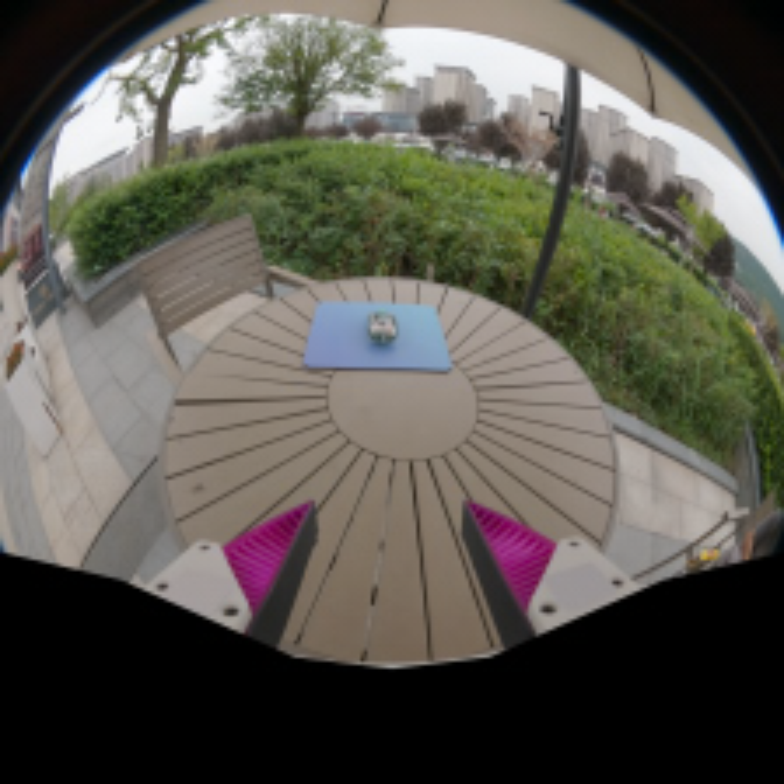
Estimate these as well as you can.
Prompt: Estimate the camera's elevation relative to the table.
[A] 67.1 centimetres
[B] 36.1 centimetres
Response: B

